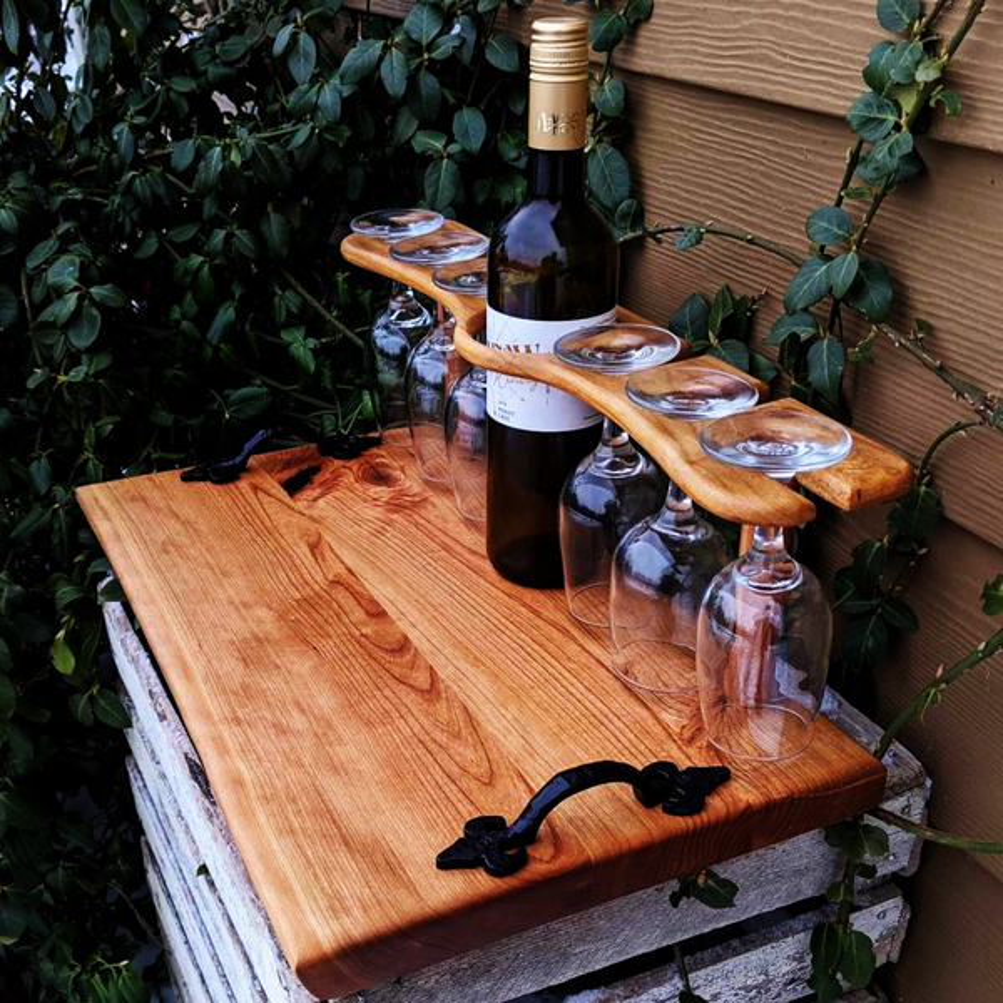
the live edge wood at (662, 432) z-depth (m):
0.866
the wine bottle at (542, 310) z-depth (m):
0.960
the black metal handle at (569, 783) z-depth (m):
0.835
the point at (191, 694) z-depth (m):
0.950
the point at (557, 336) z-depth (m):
0.955
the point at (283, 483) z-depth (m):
1.188
